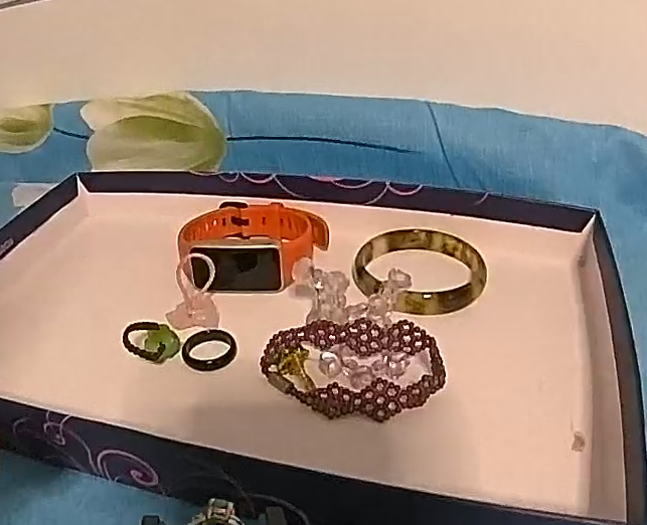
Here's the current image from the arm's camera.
**Question:** What is the true 3D distance from the spot at (38, 220) to the spot at (283, 361)?
(1) 28 centimetres (2) 19 centimetres (3) 43 centimetres
**Answer:** 2

**Question:** What's the camera's distance to the spot at (22, 522)?
(1) 17 centimetres (2) 9 centimetres (3) 36 centimetres (4) 4 centimetres
**Answer:** 1

**Question:** How far apart are the spot at (22, 522) and the spot at (230, 193) in real space, point to point?
(1) 21 centimetres (2) 72 centimetres (3) 132 centimetres (4) 39 centimetres
**Answer:** 1

